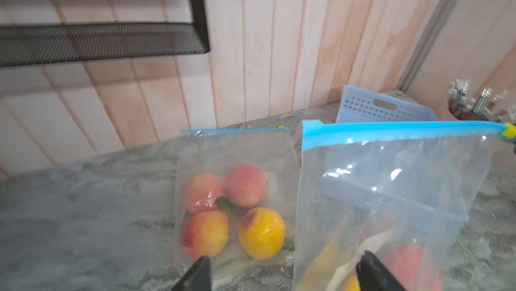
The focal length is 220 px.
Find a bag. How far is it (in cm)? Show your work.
Position in the image: (228, 154)
Endpoints: (234, 276), (238, 129)
Size in pixels = √((238 − 234)² + (276 − 129)²) = 147 px
Actual size ≈ 30.8 cm
Depth = focal length × actual size ÷ size in pixels = 220 × 30.8 ÷ 147 = 46.1 cm
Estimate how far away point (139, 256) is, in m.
0.34
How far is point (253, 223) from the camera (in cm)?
32.5
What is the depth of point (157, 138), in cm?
46.9
